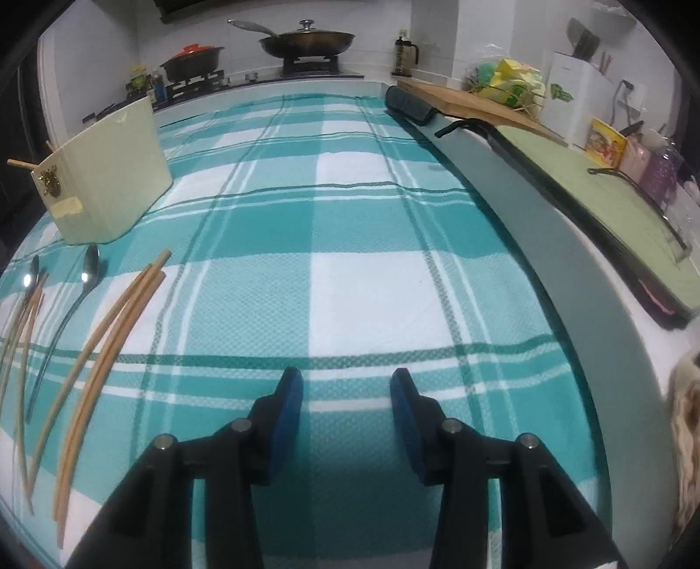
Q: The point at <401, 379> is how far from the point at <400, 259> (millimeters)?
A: about 91 millimeters
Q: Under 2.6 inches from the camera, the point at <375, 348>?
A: no
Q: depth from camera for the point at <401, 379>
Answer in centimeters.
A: about 10.9 centimeters
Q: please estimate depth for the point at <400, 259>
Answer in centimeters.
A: about 17.5 centimeters
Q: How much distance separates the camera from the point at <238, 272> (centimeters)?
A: about 16.7 centimeters
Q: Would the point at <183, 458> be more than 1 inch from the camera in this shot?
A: yes
